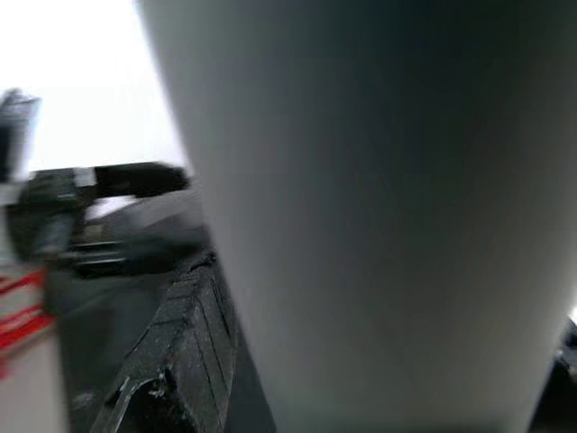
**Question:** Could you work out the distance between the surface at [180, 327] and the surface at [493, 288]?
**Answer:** Around 5.3 cm

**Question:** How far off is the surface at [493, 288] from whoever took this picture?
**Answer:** Around 5.5 cm

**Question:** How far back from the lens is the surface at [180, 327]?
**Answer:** Around 6.7 cm

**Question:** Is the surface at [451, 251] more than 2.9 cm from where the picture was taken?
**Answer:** Yes

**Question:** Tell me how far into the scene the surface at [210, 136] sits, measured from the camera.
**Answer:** Around 5.2 cm

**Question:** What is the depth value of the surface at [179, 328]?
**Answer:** Around 6.7 cm

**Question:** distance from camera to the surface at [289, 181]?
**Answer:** Around 5.2 cm

